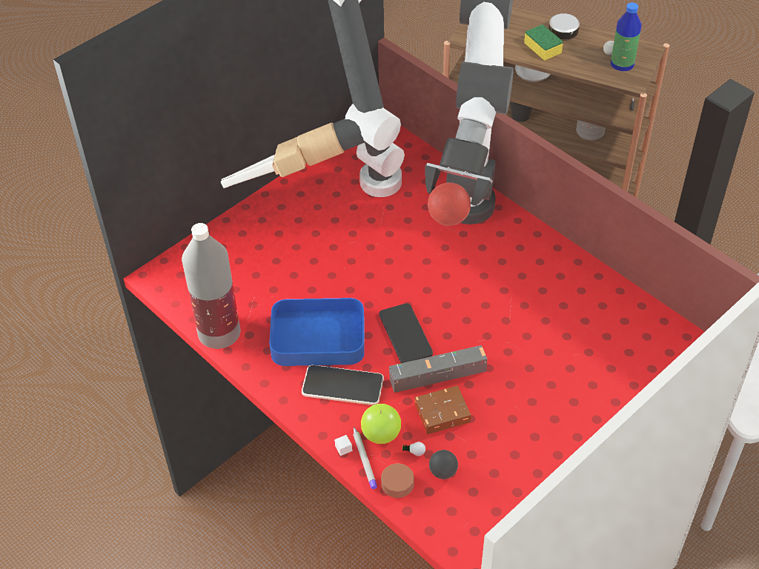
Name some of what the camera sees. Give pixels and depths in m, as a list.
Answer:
- marker (365, 459): 2.255 m
- phone (405, 333): 2.455 m

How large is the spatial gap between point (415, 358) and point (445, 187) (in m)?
0.376

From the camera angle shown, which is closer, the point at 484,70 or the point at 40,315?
the point at 484,70

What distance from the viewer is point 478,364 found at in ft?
7.778

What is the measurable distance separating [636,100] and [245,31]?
1434 millimetres

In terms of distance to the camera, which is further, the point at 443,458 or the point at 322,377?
the point at 322,377

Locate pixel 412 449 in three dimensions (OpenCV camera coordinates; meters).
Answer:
(0.062, 0.311, 2.259)

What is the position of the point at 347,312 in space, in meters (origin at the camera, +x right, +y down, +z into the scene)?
(-0.067, 0.058, 2.499)

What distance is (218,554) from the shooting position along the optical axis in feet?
10.308

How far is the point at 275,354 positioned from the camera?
239.4 centimetres

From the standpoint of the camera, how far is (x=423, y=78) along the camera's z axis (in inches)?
106.27

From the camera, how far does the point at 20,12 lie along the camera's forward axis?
466.3 centimetres

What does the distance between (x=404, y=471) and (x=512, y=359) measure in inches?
13.91

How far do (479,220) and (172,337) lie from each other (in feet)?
2.549

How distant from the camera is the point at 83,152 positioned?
2.285m

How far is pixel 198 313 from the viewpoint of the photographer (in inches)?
93.41

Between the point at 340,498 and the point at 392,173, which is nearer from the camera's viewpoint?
the point at 392,173

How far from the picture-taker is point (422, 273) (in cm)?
257.0
